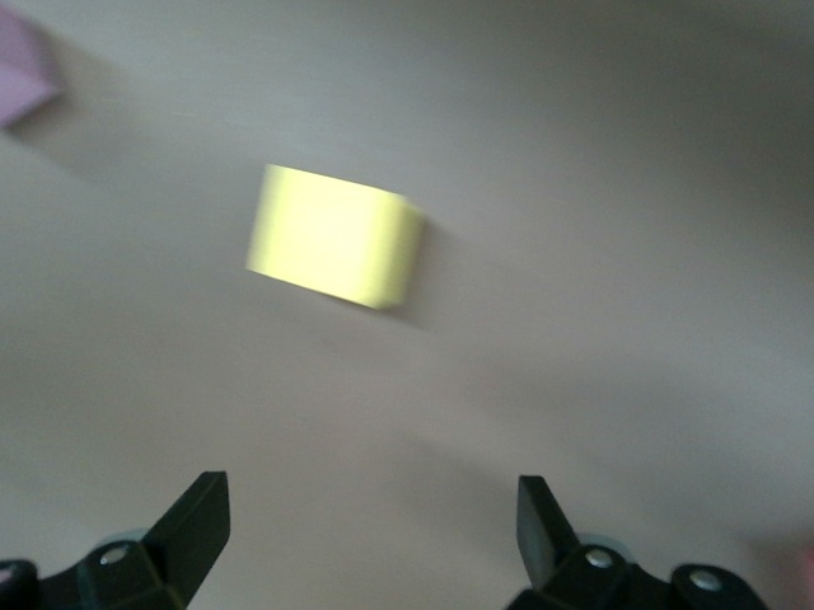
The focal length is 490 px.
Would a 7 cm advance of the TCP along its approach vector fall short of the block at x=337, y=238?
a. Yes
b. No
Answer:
a
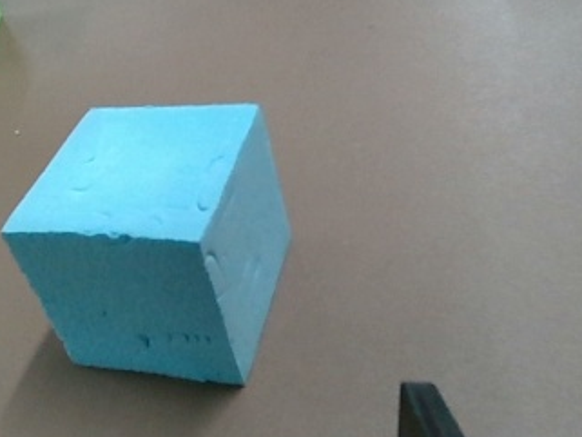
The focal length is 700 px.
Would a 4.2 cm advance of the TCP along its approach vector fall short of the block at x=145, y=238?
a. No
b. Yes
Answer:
a
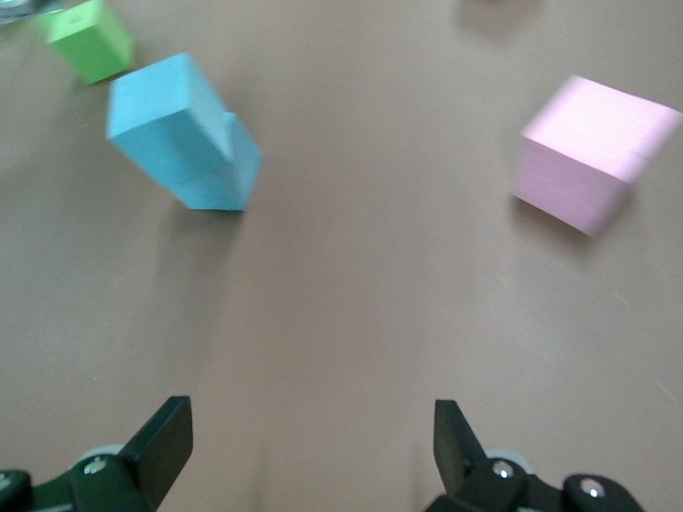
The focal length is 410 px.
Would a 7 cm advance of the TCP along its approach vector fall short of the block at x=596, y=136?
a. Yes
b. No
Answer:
a
